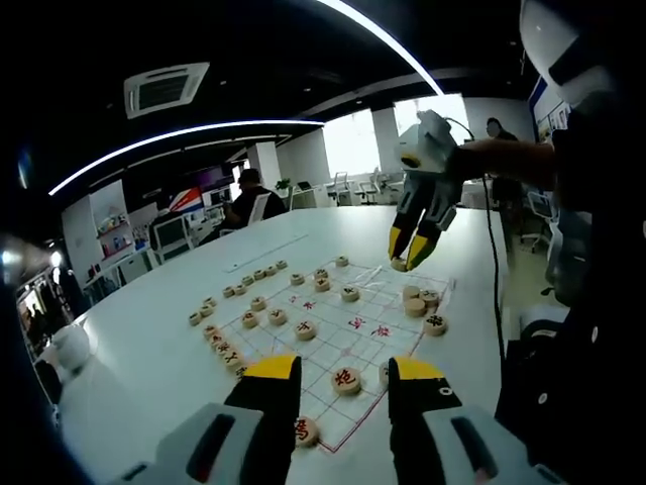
How far is pixel <466, 315> from where the picture was taken? -> 0.223 m
What distance is pixel <407, 110> from the camera at? -> 3.609 m
Pixel <373, 367> closer than pixel <347, 114>? -> yes
How far from the camera would you say pixel <417, 187> is? -> 0.271 m
Please tell me the depth of pixel <316, 387> as seen from the camera. -> 0.176 m
